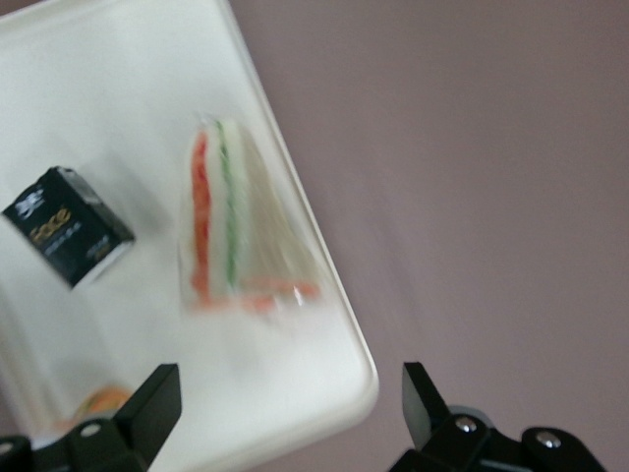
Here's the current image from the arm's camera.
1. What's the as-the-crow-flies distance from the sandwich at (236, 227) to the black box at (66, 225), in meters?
around 0.127 metres
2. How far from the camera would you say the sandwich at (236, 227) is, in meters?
around 0.241 metres
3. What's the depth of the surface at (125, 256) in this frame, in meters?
around 0.295 metres
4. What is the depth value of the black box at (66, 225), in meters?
around 0.264 metres
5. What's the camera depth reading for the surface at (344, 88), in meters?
around 0.298 metres
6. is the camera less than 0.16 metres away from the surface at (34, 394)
no
